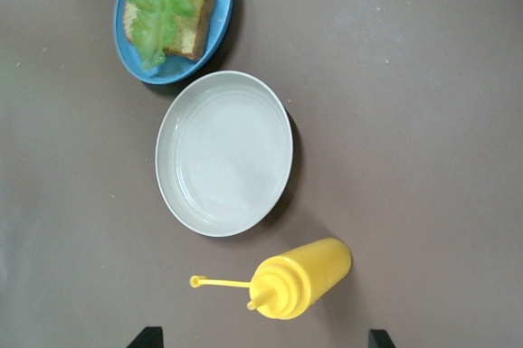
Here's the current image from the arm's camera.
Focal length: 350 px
### Would you say the end effector should go up or down, in its camera view, to point directly at the blue plate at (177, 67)?
A: up
B: down
A

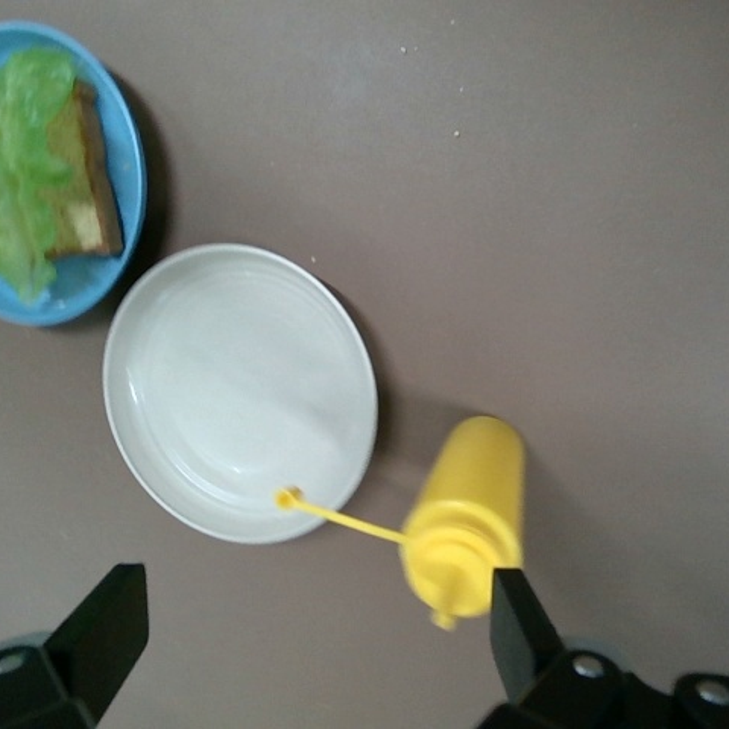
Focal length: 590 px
### Would you say the end effector should go up or down, in its camera view, to point directly at the lettuce?
A: up
B: down
A

